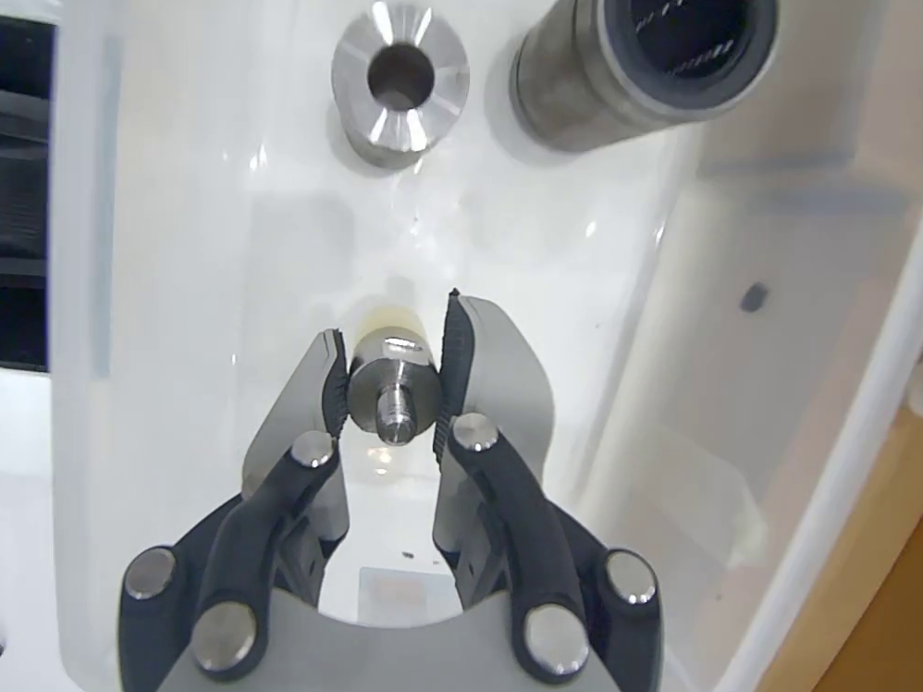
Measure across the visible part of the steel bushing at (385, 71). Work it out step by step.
Actual span ≈ 3.8 cm
Endpoints: (345, 31), (446, 132)
Apparent span = sqrt((446 - 345)^2 + (132 - 31)^2) = 143 px
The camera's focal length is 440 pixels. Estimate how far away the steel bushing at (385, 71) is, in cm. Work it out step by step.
Distance from the camera = focal length * actual span / apparent span = 440 * 3.8 / 143 = 11.7 cm
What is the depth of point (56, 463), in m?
0.090
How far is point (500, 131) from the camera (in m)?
0.171
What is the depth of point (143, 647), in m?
0.062
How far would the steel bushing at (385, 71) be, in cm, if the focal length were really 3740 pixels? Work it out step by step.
Distance from the camera = focal length * actual span / apparent span = 3740 * 3.8 / 143 = 99.4 cm
